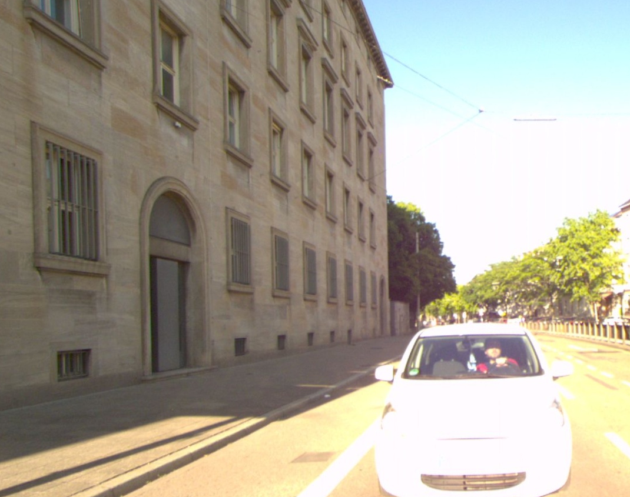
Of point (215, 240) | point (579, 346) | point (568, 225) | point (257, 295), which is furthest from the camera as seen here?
point (568, 225)

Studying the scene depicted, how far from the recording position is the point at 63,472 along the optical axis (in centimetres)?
661

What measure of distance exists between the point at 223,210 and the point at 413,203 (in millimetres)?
47457

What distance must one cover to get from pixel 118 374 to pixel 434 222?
52.1m

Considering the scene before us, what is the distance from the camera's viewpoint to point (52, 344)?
1090 centimetres

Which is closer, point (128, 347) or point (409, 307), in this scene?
point (128, 347)

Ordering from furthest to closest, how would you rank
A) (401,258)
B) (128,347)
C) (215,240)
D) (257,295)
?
1. (401,258)
2. (257,295)
3. (215,240)
4. (128,347)

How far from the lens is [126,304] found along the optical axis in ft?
42.2

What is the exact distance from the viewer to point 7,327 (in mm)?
10125

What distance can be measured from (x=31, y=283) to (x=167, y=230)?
14.7 feet

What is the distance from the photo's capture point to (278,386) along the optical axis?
13296 mm

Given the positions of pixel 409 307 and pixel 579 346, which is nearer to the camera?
pixel 579 346

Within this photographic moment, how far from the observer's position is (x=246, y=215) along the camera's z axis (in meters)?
18.6

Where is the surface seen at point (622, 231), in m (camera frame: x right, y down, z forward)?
(39.12, -2.96, 62.17)

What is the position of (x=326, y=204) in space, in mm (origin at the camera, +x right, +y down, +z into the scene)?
(831, -2028, 26889)

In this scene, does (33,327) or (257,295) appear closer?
(33,327)

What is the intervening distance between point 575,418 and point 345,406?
4.66 meters

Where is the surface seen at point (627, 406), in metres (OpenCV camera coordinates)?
(5.33, 2.67, 7.98)

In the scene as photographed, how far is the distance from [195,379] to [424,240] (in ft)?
161

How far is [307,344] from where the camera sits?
23025mm

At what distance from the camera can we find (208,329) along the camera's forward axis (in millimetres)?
15654

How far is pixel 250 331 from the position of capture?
1829 cm

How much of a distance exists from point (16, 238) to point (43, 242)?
2.14 feet
